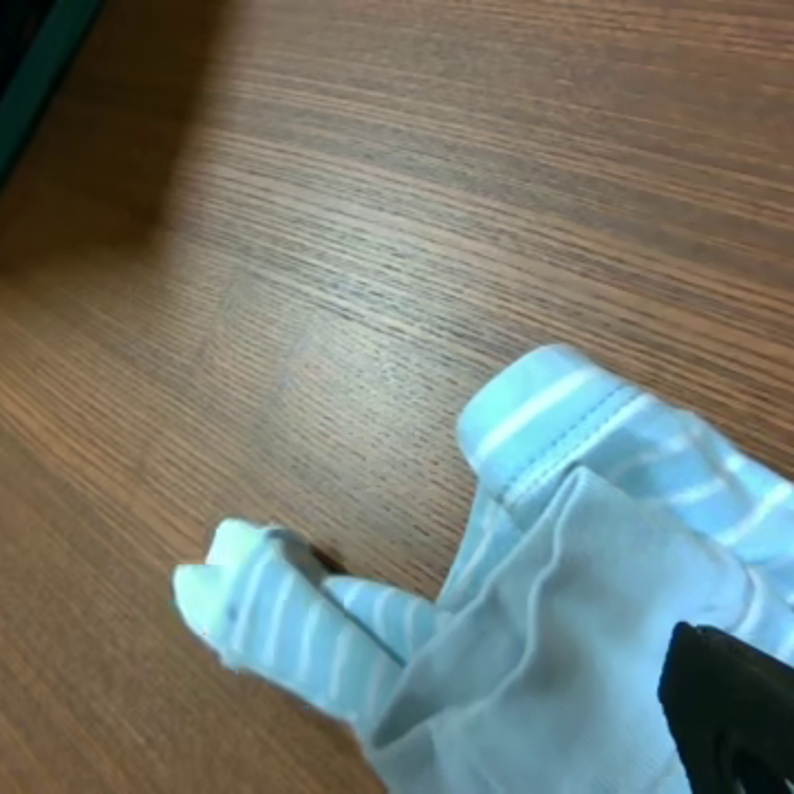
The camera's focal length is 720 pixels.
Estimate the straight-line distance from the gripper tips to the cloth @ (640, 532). around 6.1 cm
